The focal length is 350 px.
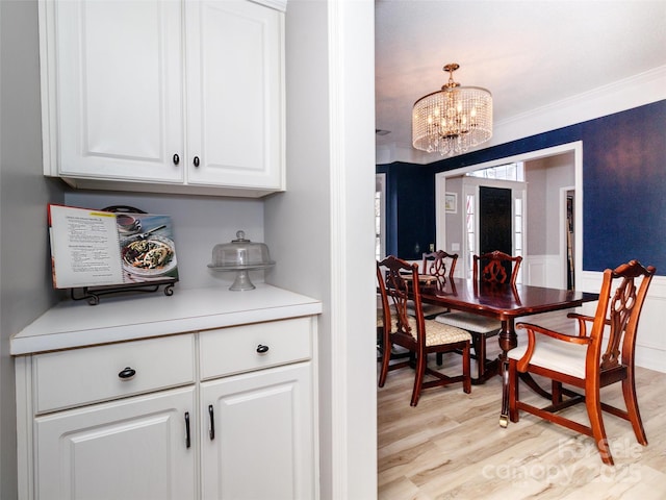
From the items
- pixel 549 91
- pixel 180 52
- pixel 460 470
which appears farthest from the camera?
pixel 549 91

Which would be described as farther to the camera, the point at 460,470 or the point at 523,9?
the point at 523,9

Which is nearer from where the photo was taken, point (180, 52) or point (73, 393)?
point (73, 393)

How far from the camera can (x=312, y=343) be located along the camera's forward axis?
1.29m

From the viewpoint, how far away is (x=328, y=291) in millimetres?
1219

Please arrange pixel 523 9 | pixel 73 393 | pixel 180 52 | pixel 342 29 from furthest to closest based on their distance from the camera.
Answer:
pixel 523 9 > pixel 180 52 > pixel 342 29 > pixel 73 393

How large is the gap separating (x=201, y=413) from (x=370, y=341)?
61cm

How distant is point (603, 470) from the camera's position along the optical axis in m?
1.67

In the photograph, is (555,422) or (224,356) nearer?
(224,356)

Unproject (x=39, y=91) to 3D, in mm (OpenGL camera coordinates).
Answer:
(-974, 526, -1147)

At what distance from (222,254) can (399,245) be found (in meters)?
3.71

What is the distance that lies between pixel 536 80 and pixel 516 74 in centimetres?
27

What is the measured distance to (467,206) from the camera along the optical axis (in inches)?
219

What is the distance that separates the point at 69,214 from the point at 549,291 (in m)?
3.00

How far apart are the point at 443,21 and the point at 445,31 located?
0.12 m

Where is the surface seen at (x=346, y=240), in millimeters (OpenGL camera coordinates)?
(44, 33, -1170)

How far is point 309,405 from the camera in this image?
1.28m

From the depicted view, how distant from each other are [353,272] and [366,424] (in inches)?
21.6

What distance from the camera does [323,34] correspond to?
1.21 m

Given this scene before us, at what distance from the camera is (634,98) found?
3.11 m

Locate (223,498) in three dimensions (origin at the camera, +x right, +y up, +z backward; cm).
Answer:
(-36, -82, -115)

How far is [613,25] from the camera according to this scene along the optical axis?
7.64 ft

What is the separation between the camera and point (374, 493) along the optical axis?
1.26m
